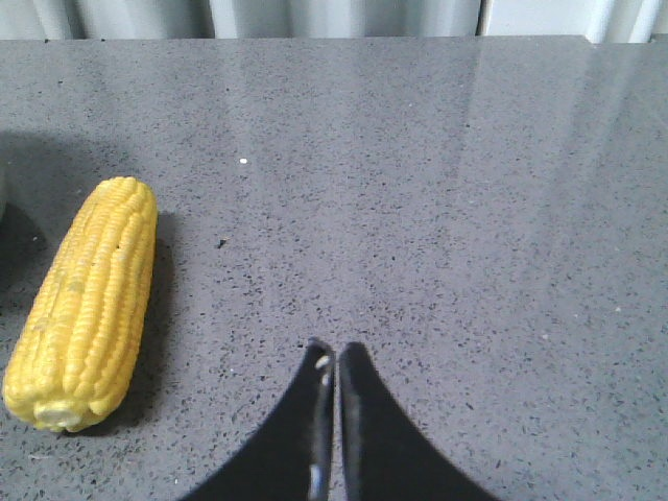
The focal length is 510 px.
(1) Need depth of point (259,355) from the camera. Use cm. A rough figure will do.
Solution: ~27cm
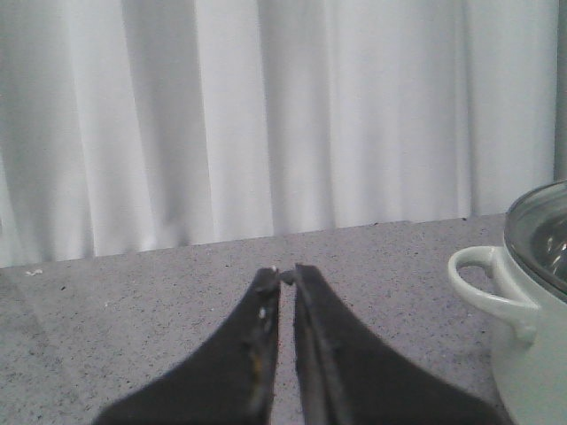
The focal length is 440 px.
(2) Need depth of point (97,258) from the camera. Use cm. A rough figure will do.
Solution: ~67cm
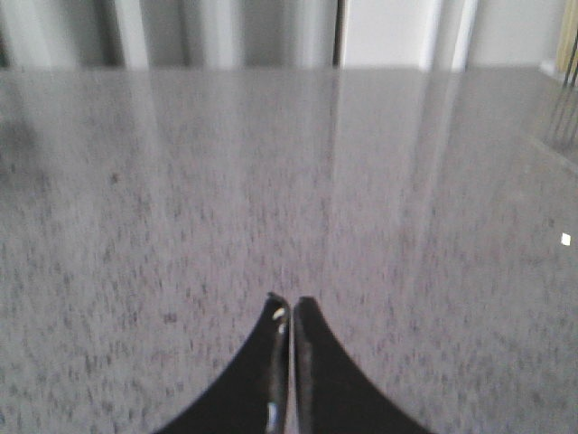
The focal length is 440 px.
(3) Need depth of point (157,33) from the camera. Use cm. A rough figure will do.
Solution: ~60cm
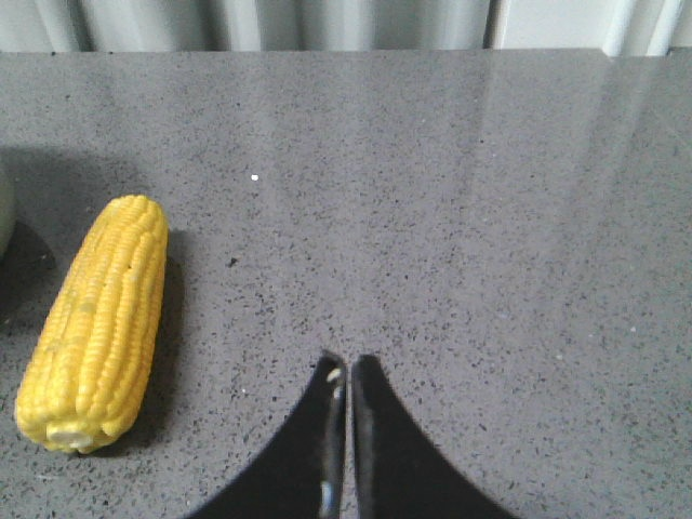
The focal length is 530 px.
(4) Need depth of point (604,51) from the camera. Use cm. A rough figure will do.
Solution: ~61cm
